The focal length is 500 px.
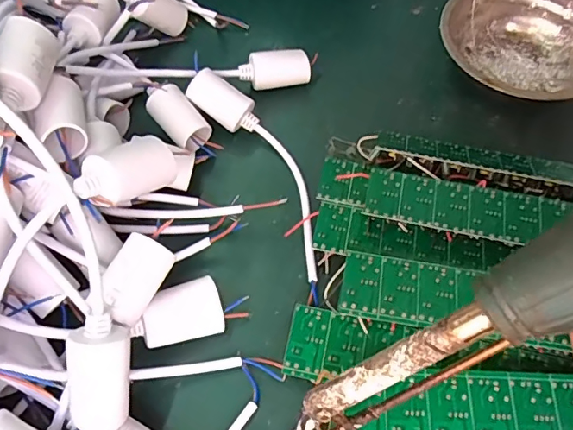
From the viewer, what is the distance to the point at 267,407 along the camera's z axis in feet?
0.89

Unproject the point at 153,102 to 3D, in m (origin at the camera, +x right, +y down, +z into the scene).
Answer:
(-0.093, -0.078, 0.345)

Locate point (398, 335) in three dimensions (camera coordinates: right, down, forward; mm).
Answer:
(62, 66, 274)

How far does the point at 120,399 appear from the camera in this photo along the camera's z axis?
0.24 m

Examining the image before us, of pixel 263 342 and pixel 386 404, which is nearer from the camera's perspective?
pixel 386 404

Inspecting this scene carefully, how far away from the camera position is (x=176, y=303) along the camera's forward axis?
0.28 metres

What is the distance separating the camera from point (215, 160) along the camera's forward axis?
0.37 metres

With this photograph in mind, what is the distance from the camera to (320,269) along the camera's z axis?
309 millimetres

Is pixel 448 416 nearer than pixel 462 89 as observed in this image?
Yes

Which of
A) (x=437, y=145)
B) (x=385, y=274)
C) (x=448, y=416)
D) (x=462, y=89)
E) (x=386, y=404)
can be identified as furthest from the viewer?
(x=462, y=89)

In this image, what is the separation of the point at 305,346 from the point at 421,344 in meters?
0.10

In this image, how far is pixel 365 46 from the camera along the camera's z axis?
43.0 centimetres

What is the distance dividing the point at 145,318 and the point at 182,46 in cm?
26.2

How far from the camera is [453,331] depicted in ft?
0.61

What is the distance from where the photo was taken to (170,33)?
16.62 inches

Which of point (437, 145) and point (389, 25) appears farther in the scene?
point (389, 25)

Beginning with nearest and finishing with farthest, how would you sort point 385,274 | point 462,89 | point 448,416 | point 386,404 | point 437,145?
point 386,404 < point 448,416 < point 385,274 < point 437,145 < point 462,89

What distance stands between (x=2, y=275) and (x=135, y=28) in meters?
0.26

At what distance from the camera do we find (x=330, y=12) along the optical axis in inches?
17.89

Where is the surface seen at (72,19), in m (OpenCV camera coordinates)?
(-0.150, -0.137, 0.347)

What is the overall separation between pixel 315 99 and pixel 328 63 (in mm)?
43

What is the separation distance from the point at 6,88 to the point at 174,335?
15.4 centimetres

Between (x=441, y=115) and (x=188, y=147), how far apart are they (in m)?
0.19
